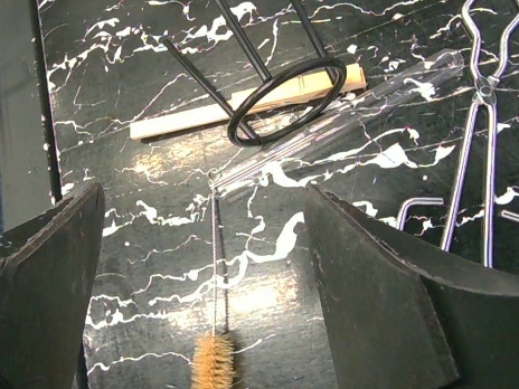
Prompt: If you spun the picture half a turn, which of the tan-bristled brush @ x=211, y=385 or the wooden stick @ x=309, y=87 would sit higher in the frame?
Response: the tan-bristled brush

Prompt: To push the wooden stick @ x=309, y=87 away from the gripper, which side of it should your hand go on, right or left, as seen from the camera?
Response: left

Prompt: From the camera's view, which side of the tan-bristled brush @ x=211, y=385 should I push, left or right, to slide it away from the wooden stick @ x=309, y=87?
Response: right

